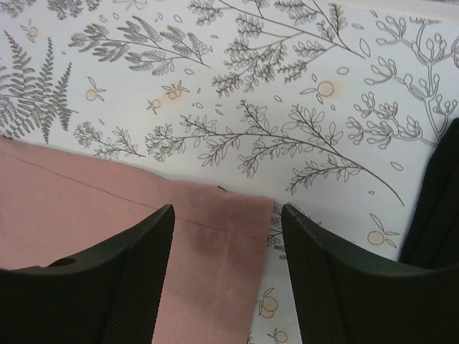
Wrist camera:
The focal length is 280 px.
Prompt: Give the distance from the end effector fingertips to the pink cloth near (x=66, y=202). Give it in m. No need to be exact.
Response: approx. 0.13 m

